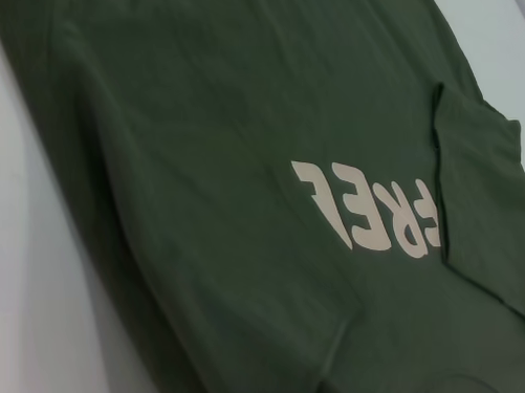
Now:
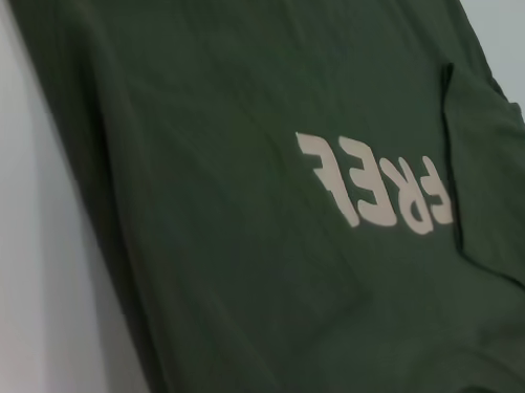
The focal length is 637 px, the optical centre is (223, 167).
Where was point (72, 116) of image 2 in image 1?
[105, 250]
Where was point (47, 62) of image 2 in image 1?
[83, 192]
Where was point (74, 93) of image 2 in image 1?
[109, 225]
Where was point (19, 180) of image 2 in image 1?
[47, 326]
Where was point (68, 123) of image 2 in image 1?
[101, 257]
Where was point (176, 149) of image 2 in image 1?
[209, 280]
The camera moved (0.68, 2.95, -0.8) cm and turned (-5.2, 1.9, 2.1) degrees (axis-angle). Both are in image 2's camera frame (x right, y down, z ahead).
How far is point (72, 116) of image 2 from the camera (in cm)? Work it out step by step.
In image 1: (105, 250)
Lens distortion: small
Without the rotation = (105, 250) rotated by (5.2, -1.9, -2.1) degrees = (86, 197)
Shift in y = 197 - 116 = 81 px
Pixels from centre = 197 - 167 = 30 px
Depth = (focal length * move down - pixels from centre * move ahead) / shift = (637 * 2.95 - 30 * (-0.8)) / 81 = (1879.15 - (-24)) / 81 = 1903.15 / 81 = 23.5 cm
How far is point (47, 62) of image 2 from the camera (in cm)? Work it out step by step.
In image 1: (83, 192)
Lens distortion: small
Without the rotation = (83, 192) rotated by (5.2, -1.9, -2.1) degrees = (61, 140)
Shift in y = 140 - 62 = 78 px
Pixels from centre = 140 - 167 = -27 px
Depth = (focal length * move down - pixels from centre * move ahead) / shift = (637 * 2.95 - (-27) * (-0.8)) / 78 = (1879.15 - 21.6) / 78 = 1857.55 / 78 = 23.8 cm
